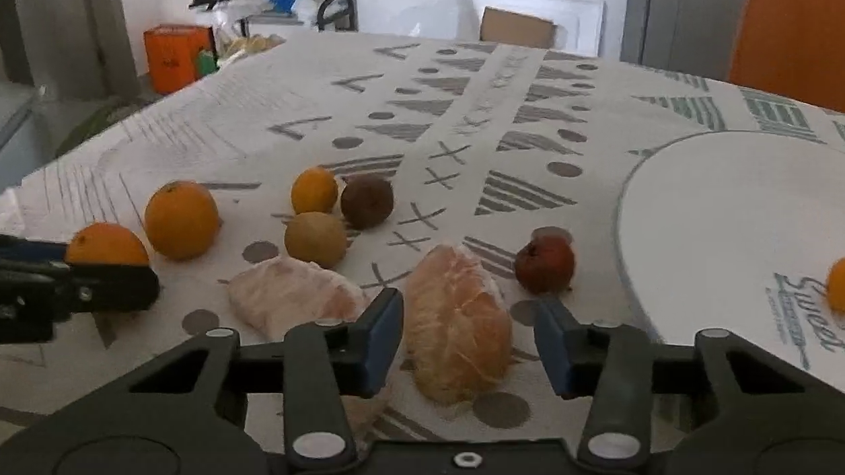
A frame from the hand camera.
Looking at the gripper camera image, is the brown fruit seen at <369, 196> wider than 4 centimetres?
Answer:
no
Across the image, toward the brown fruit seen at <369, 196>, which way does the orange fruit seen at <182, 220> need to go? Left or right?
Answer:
right
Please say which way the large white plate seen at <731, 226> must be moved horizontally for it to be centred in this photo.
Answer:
left
